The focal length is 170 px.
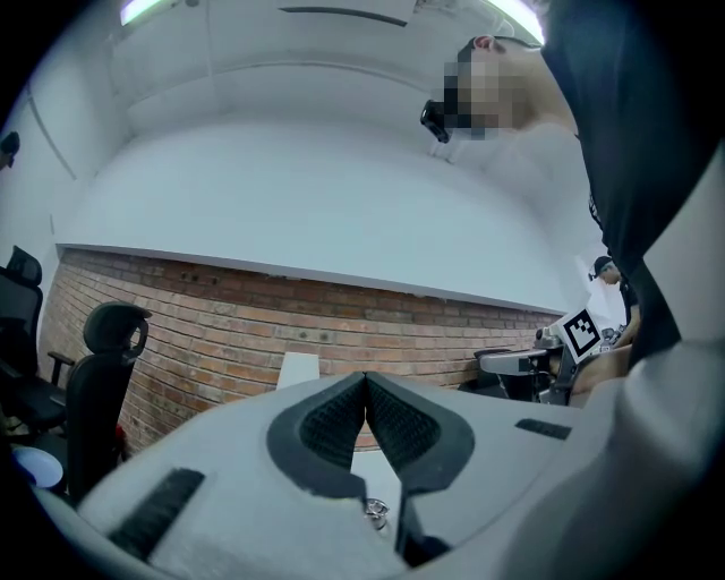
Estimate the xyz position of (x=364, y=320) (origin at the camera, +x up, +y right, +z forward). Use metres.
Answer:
(-0.143, 0.004, 0.757)

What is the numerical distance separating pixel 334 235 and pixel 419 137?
5.312 ft

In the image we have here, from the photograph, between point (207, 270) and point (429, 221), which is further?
point (429, 221)

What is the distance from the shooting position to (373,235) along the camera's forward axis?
0.760m

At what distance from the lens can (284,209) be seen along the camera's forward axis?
2.325ft

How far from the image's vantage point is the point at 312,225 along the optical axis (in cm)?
70.5

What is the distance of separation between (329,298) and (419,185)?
37.78 inches

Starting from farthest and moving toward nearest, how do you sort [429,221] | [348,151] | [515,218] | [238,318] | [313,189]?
[515,218] → [348,151] → [429,221] → [313,189] → [238,318]

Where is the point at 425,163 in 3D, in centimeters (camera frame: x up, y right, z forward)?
(104.5, 51.8, 118.6)

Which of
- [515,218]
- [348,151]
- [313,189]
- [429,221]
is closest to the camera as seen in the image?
[313,189]

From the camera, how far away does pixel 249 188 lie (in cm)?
71.4

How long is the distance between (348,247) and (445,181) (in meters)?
1.079

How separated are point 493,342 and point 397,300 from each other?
69.1 cm

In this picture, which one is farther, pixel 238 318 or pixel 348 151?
pixel 348 151

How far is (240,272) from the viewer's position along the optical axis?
0.701m

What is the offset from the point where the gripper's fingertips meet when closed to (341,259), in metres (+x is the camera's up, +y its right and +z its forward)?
(0.168, -0.096, 0.565)

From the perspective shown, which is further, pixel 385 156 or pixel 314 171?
pixel 385 156

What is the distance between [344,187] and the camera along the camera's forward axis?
2.773ft

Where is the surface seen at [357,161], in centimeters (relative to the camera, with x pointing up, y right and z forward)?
(84.6, -3.9, 97.5)

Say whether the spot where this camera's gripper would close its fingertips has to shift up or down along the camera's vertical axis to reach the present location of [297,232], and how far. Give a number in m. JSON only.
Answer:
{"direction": "up", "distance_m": 0.291}

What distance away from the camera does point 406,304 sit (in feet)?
2.733

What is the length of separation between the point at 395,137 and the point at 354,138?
48.5 centimetres

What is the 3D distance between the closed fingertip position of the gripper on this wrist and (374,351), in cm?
64.4

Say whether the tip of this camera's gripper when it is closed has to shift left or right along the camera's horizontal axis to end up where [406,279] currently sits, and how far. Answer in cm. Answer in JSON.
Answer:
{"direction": "right", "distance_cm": 17.4}

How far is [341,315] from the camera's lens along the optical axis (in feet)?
2.430

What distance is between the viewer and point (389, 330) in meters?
0.764

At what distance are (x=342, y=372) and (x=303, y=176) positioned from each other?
1017 mm
